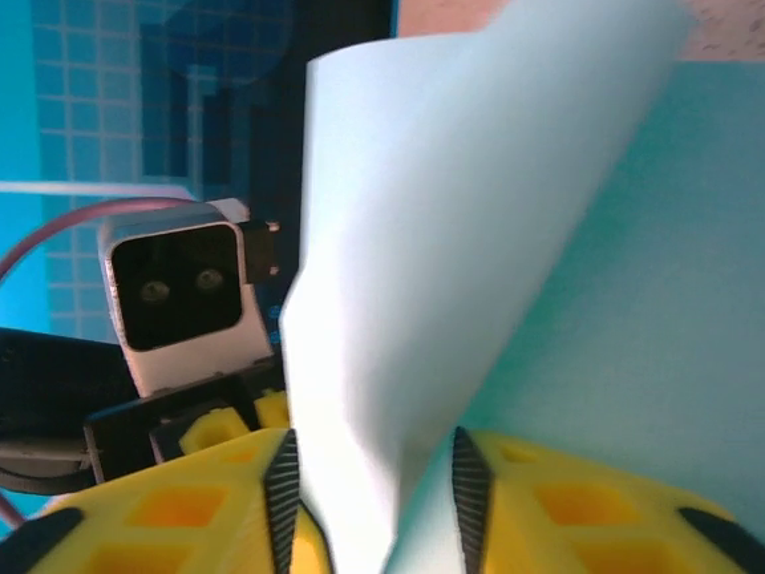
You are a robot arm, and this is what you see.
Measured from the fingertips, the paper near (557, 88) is seven centimetres away.
